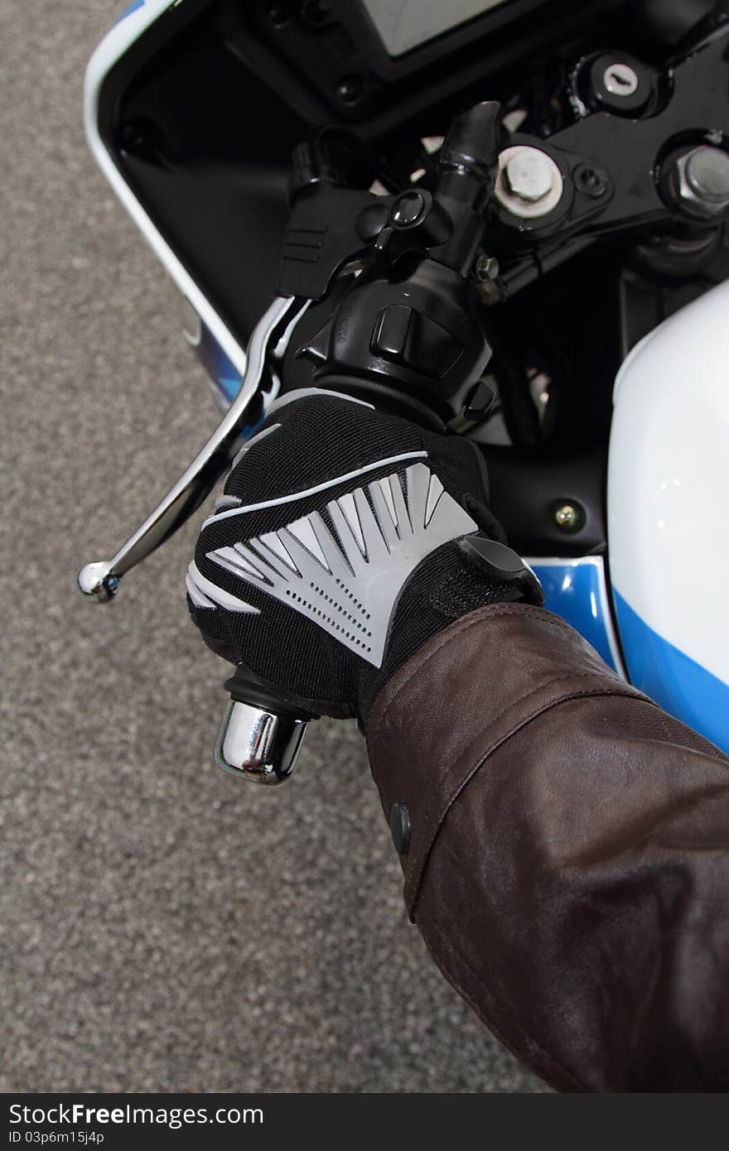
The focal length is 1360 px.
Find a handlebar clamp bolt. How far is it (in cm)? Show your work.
Pixel: (528, 182)
Endpoints: (513, 145), (543, 215)
Size in the image = √((543 − 513)² + (215 − 145)²) = 76 px
Real size ≈ 3.1 cm
Depth = focal length × real size ÷ size in the image = 1360 × 3.1 ÷ 76 = 55.5 cm
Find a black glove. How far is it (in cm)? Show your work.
Pixel: (343, 552)
Endpoints: (219, 652), (475, 445)
Size in the image = √((475 − 219)² + (652 − 445)²) = 329 px
Real size ≈ 12.5 cm
Depth = focal length × real size ÷ size in the image = 1360 × 12.5 ÷ 329 = 51.7 cm
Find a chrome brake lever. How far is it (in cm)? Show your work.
Pixel: (205, 459)
Endpoints: (102, 602), (309, 300)
Size in the image = √((309 − 102)² + (602 − 300)²) = 366 px
Real size ≈ 15.4 cm
Depth = focal length × real size ÷ size in the image = 1360 × 15.4 ÷ 366 = 57.2 cm
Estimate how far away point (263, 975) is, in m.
0.806
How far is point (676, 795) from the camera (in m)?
0.437
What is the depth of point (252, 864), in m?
0.829
